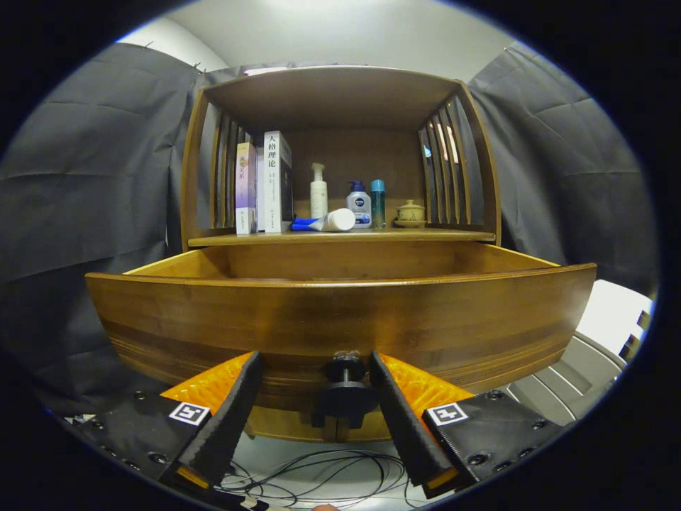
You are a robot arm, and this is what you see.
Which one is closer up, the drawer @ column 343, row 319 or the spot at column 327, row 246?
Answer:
the drawer @ column 343, row 319
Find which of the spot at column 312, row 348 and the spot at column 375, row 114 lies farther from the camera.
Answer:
the spot at column 375, row 114
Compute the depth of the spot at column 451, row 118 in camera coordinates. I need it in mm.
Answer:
402 mm
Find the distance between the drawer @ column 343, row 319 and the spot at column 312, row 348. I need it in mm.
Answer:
33 mm
